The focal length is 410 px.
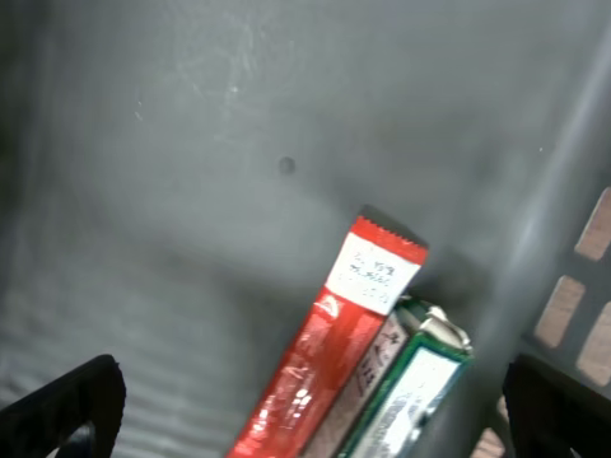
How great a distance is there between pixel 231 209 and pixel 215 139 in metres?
0.029

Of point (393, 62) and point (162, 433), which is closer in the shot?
point (393, 62)

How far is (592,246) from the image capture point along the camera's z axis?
0.473 feet

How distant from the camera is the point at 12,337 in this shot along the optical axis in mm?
189

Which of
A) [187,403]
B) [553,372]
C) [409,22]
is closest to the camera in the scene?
[553,372]

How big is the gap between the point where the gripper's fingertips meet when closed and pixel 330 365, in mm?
88

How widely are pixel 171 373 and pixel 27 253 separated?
0.265 ft

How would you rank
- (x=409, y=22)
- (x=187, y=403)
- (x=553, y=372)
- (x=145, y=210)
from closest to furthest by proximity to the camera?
(x=553, y=372) → (x=409, y=22) → (x=145, y=210) → (x=187, y=403)

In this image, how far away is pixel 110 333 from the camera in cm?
18.7

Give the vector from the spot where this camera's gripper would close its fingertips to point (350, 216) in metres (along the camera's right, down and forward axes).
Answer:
(0.017, -0.039, 0.076)

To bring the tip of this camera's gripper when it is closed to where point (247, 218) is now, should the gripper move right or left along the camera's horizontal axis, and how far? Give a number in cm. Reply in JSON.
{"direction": "left", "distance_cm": 2.6}

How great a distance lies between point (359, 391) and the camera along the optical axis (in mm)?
169

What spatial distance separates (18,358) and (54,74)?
12.8cm

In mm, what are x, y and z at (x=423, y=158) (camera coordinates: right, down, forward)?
(47, -28, 165)

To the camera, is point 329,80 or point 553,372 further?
point 329,80

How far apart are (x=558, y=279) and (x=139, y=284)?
17.1 cm

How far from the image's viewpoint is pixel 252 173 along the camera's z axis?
168 millimetres

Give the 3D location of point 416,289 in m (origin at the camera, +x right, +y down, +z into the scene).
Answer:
(0.048, 0.026, 0.178)

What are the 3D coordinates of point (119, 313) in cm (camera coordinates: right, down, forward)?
(-8.3, 3.8, 18.5)

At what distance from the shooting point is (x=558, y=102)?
15.7 centimetres

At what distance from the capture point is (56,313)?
18.5 centimetres

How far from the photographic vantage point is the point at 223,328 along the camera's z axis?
0.605 ft

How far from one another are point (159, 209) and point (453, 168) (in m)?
0.122

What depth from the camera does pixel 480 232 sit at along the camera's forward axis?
0.171m

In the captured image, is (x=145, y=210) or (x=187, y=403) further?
(x=187, y=403)

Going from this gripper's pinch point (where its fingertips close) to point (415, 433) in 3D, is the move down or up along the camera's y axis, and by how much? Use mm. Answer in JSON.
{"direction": "down", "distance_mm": 46}
